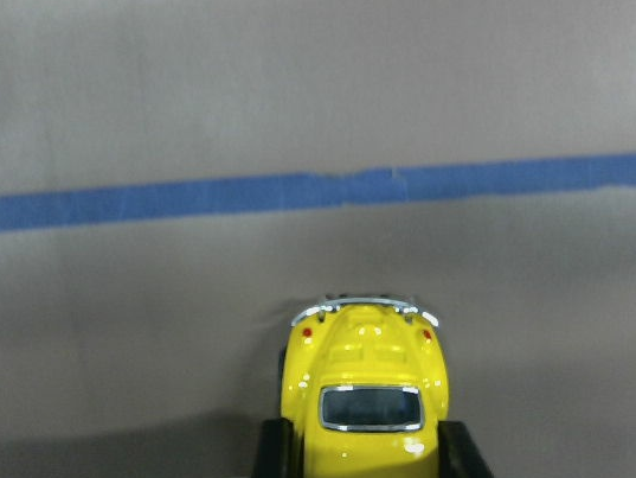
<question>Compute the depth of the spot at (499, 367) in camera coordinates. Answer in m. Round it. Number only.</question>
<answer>0.17</answer>
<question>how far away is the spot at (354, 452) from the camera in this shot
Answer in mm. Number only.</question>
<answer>132</answer>
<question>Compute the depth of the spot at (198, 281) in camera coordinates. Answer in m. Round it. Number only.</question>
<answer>0.16</answer>
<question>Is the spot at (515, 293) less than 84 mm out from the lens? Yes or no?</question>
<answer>no</answer>
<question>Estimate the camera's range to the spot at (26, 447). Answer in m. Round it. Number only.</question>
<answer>0.17</answer>
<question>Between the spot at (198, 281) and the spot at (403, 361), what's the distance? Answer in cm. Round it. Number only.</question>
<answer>6</answer>
